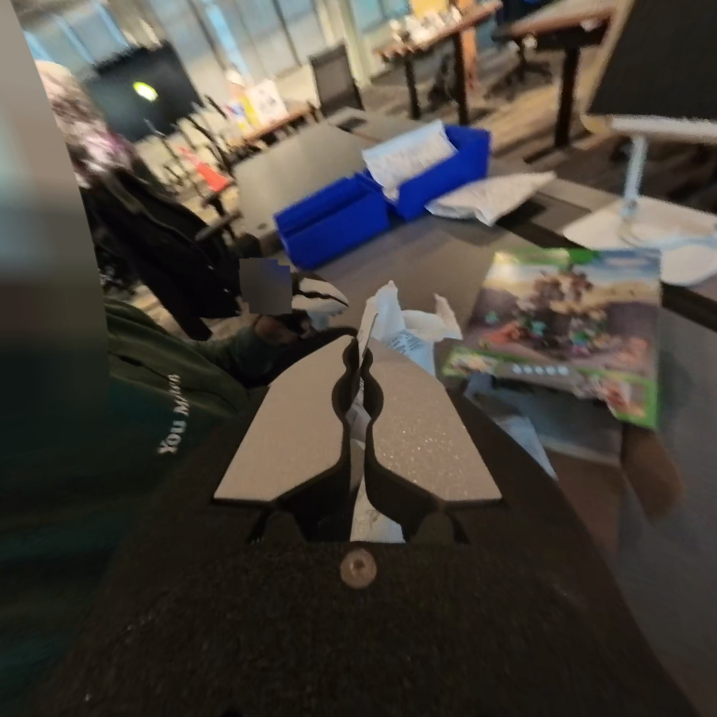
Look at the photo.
How far back from the lens is the surface at (643, 228)?
Options: 0.5 m | 1.8 m | 1.2 m | 0.8 m
0.5 m
Which one is closer to the lens, the surface at (589, 148) or the surface at (349, 123), in this image?
Options: the surface at (349, 123) | the surface at (589, 148)
the surface at (349, 123)
What's the distance to the surface at (472, 125) from the camera position?
Options: 1.7 m | 3.1 m | 1.0 m
3.1 m
What depth would a depth sensor at the camera report for the surface at (425, 112)?
Options: 2.8 m | 7.9 m | 5.6 m | 4.0 m
4.0 m
Quick one: depth of the surface at (459, 401)?
0.1 m
What's the distance to the surface at (669, 40) from the camera position?
Options: 0.2 m | 0.4 m
0.4 m
